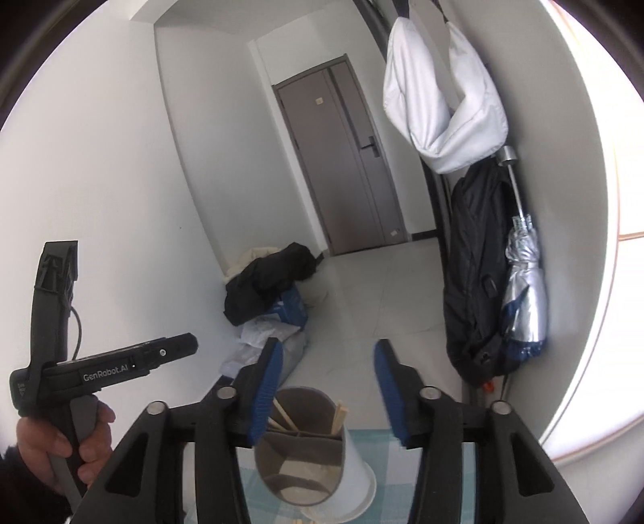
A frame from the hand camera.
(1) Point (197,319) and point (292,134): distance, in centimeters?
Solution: 202.2
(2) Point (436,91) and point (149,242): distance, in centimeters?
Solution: 117.5
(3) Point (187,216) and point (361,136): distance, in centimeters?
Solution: 172.4
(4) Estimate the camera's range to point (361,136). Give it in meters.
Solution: 2.043
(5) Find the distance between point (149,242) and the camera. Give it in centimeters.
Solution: 90.7
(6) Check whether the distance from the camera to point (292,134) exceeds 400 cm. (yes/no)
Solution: no
